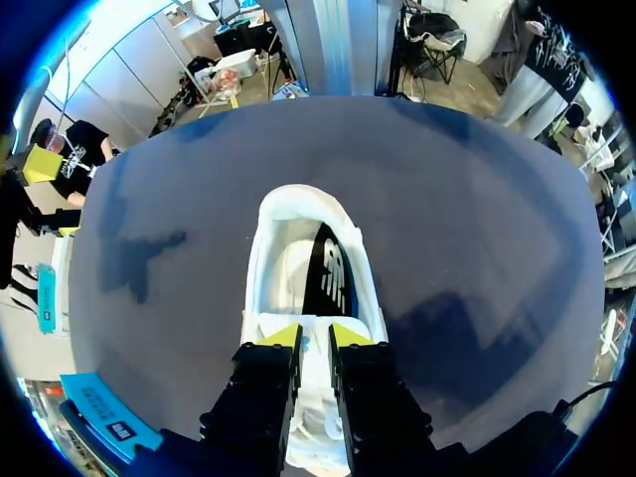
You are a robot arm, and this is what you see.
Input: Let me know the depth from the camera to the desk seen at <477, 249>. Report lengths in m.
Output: 0.199 metres.
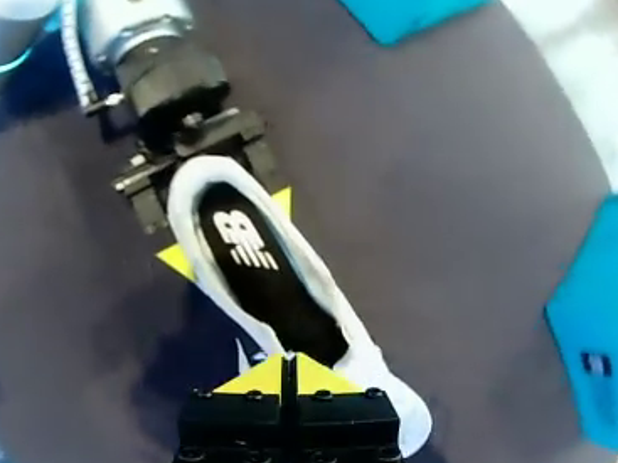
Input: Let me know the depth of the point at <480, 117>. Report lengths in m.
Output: 0.411 metres.
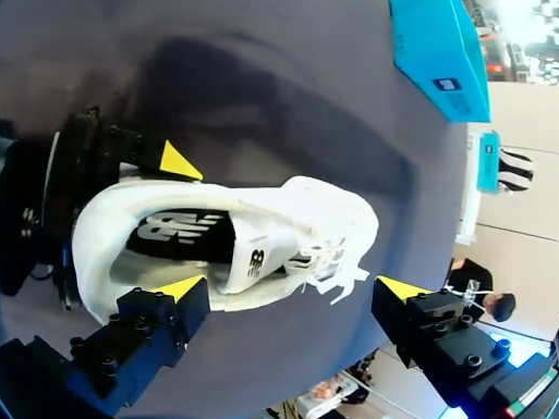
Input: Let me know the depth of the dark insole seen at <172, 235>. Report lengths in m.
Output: 0.149 metres.
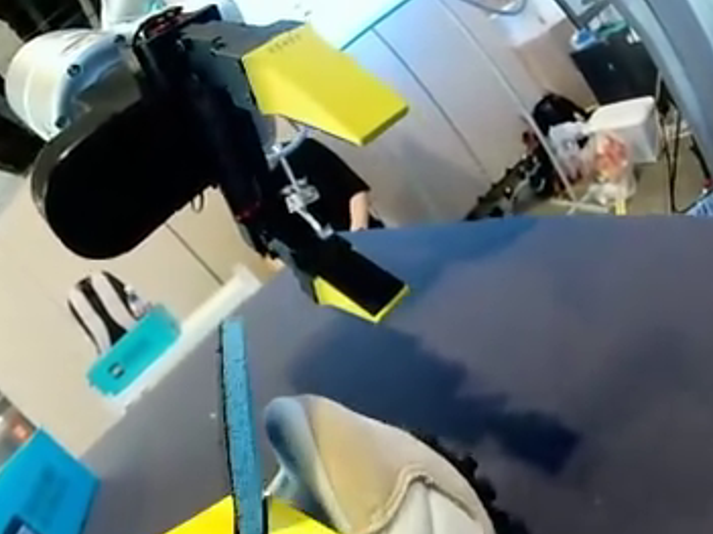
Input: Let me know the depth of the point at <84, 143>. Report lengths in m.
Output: 0.149 metres.
